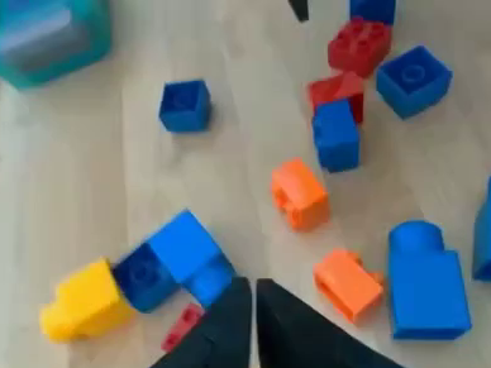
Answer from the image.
- Would it be false to say the orange brick at pixel x=296, y=189 is to the left of the blue brick at pixel x=415, y=76 from the camera's view?
- No
- Suppose the blue brick at pixel x=415, y=76 is dragged straight away from the orange brick at pixel x=296, y=189. Which way does it move in the camera's view, right or left?
- Right
